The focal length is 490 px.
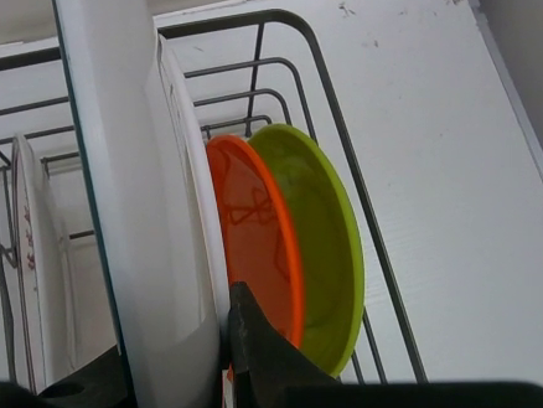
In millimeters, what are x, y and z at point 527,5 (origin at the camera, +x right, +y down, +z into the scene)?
(220, -171, 449)

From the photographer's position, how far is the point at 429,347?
14.01 inches

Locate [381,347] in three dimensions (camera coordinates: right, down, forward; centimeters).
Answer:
(7.8, 10.2, 35.0)

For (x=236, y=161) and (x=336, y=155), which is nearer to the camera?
(x=236, y=161)

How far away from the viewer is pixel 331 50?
422 millimetres

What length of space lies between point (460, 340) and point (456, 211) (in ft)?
0.321

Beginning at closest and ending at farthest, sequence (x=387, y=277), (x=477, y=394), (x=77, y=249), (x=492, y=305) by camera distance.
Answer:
(x=477, y=394)
(x=387, y=277)
(x=77, y=249)
(x=492, y=305)

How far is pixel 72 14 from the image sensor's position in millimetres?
69

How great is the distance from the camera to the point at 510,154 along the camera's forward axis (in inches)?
16.19

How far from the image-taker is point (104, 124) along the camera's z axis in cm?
7.0

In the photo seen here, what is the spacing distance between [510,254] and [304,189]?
0.686 ft

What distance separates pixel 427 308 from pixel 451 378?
0.169 feet

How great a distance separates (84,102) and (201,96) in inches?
13.20

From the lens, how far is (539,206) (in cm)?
40.1

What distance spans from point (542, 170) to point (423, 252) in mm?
138

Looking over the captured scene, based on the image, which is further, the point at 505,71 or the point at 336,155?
the point at 505,71

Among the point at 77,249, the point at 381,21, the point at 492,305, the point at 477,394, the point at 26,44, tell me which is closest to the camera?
the point at 477,394

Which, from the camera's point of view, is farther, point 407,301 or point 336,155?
point 336,155

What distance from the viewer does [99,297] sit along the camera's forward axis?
33.4cm

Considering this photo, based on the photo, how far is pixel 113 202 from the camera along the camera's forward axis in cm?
6.9

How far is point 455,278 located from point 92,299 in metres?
0.266

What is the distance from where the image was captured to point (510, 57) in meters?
0.472

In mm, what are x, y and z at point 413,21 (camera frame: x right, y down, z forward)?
(121, -156, 439)
